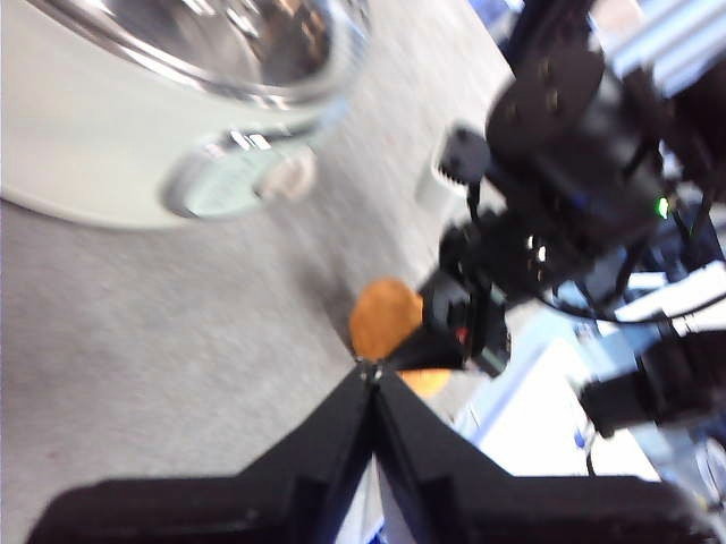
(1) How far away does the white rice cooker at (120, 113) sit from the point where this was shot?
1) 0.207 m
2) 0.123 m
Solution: 1) 0.207 m
